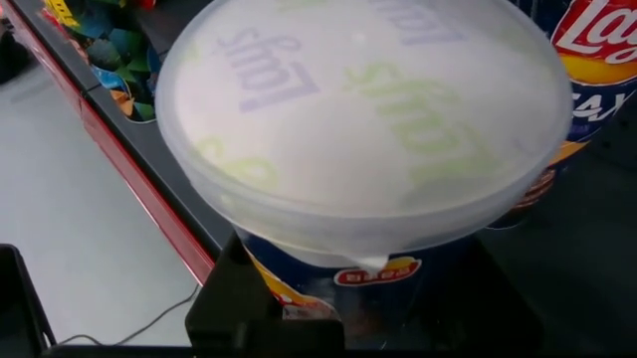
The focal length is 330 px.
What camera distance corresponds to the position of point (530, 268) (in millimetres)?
231

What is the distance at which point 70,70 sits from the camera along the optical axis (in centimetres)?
48.4

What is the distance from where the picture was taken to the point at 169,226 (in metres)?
0.316

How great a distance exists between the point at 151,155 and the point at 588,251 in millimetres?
396

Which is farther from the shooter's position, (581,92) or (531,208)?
(531,208)

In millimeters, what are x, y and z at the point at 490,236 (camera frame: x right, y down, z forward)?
(133, 44, 249)

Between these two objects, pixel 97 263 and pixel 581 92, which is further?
pixel 97 263

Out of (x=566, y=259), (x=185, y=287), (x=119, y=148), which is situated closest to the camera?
(x=566, y=259)

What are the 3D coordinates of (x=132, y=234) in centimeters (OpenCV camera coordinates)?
(-80.1, 24.0, 140.8)

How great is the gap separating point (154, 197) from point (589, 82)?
0.342 metres

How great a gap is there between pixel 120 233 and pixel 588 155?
1.603 m

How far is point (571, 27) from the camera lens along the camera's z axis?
0.466ft

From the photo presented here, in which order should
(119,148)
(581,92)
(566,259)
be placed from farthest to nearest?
(119,148)
(566,259)
(581,92)

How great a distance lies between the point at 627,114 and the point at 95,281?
1.636 metres

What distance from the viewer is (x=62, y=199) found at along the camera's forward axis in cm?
157.4

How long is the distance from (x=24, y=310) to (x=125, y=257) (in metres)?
1.095

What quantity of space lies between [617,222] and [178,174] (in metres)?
0.373

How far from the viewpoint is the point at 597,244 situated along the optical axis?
235 millimetres

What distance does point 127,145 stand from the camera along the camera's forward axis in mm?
379

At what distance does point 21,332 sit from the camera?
35.8cm

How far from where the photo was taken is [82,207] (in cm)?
153.1

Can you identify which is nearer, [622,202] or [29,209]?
[622,202]

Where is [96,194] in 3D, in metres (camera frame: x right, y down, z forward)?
(-1.066, 0.074, 1.559)
